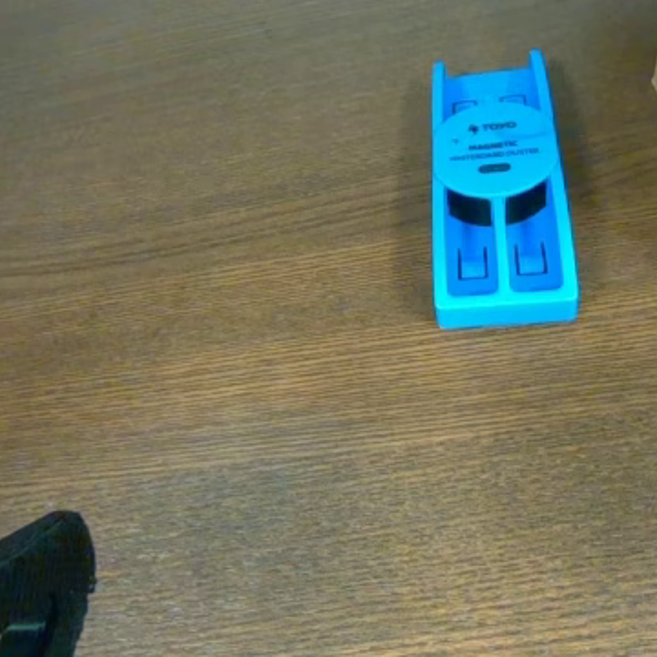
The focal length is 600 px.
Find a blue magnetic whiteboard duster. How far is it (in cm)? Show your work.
Pixel: (504, 249)
Opposite edges: (433, 196), (562, 185)
Apparent size = √((562 − 433)² + (196 − 185)²) = 129 px
Real size ≈ 5.0 cm
Distance from the camera = focal length × real size / apparent size = 600 × 5.0 / 129 = 23.3 cm
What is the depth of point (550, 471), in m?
0.200
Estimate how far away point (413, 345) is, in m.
0.233
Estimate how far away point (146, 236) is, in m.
0.288
